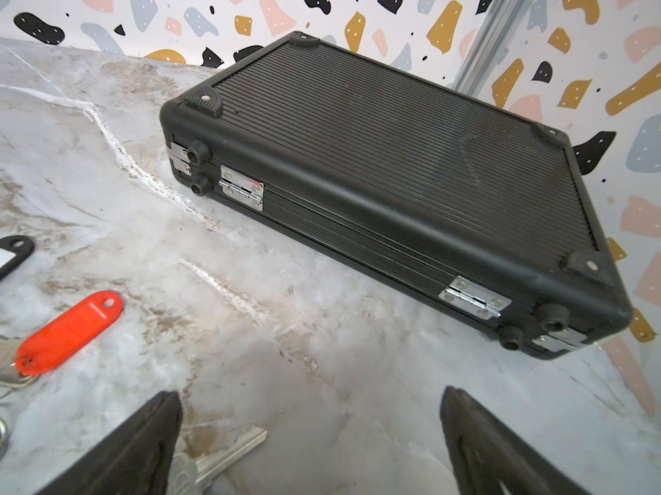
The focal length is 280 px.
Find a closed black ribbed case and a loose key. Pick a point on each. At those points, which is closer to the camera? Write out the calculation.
Closed black ribbed case: pixel (393, 171), depth ≈ 17.8 cm
Loose key: pixel (218, 458), depth ≈ 12.8 cm
Depths: 12.8 < 17.8
Closer: loose key
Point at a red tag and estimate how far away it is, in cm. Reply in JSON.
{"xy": [70, 330], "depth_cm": 14.6}
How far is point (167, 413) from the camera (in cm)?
8.9
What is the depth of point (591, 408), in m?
0.173
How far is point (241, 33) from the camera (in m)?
0.363
